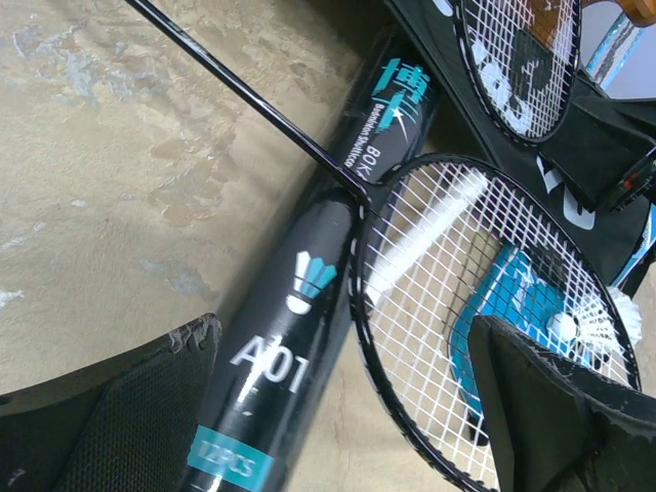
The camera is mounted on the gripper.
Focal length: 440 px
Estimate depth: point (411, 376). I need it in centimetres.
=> Looks like 30.4 cm.
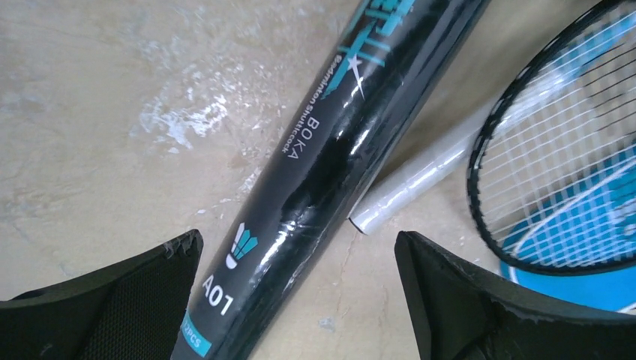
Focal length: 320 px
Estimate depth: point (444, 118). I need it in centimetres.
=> Looks like 23.8 cm.
